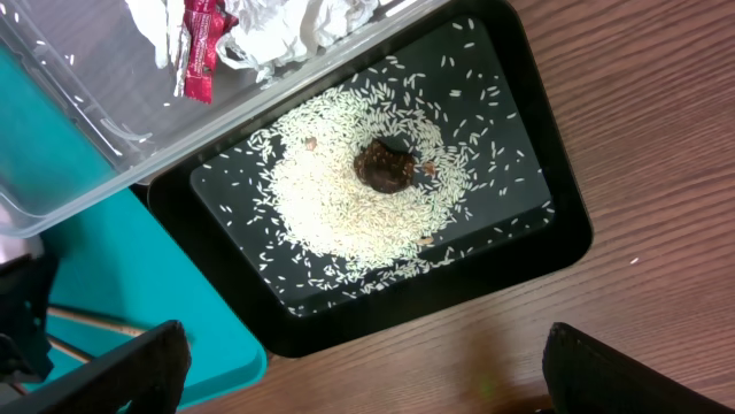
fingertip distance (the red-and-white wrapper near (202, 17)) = 20.9 cm
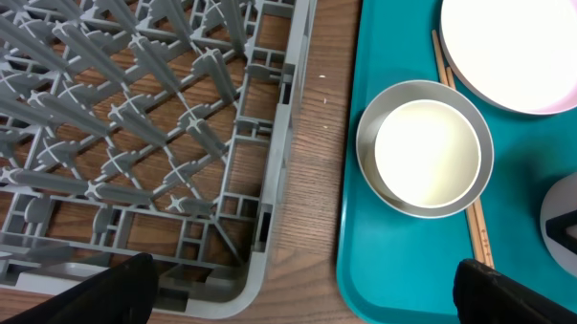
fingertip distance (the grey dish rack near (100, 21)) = 31.9 cm
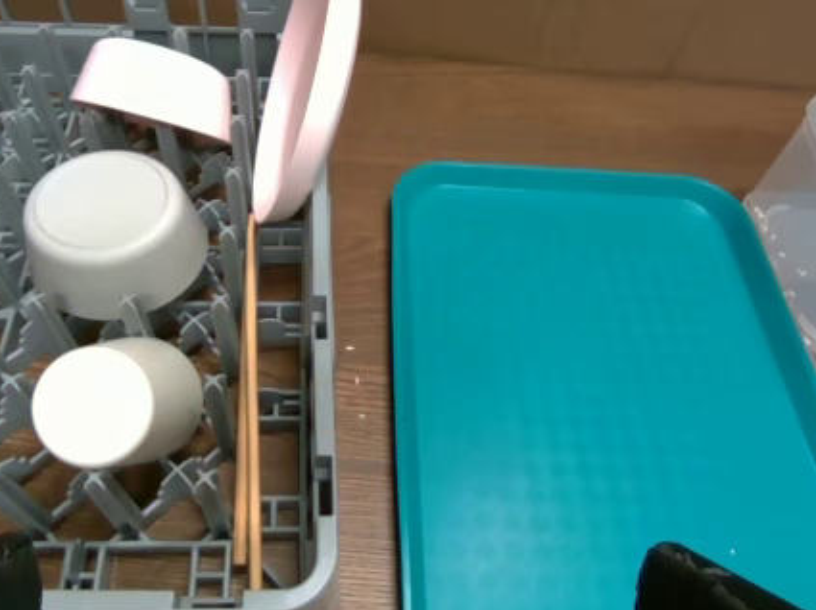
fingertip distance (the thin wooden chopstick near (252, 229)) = 36.3 cm
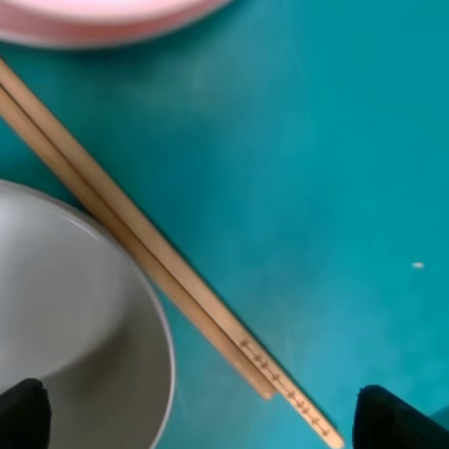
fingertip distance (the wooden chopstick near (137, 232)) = 9.0 cm
